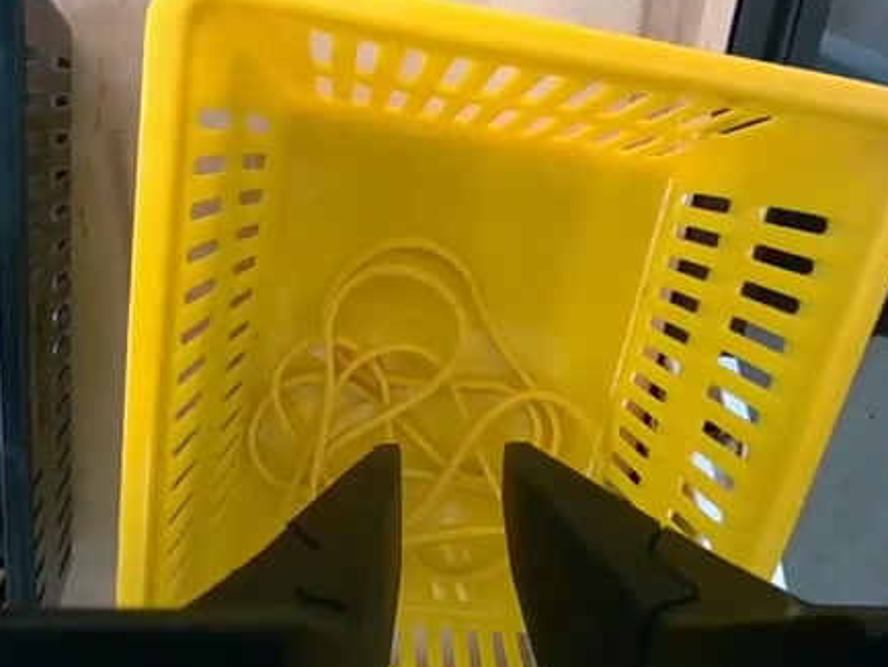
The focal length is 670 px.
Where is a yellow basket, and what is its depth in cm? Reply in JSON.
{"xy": [579, 212], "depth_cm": 15.0}
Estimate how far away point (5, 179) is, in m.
0.092
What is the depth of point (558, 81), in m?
0.101
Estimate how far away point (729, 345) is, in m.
0.128
